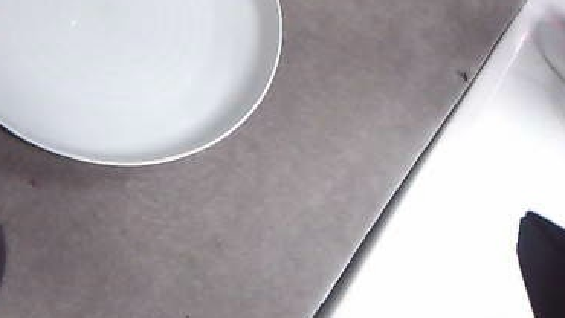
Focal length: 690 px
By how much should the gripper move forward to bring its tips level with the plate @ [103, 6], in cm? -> Estimated 26.2 centimeters.
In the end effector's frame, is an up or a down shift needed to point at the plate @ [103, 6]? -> You'd move down.
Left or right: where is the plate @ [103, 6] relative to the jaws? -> Looks like left.
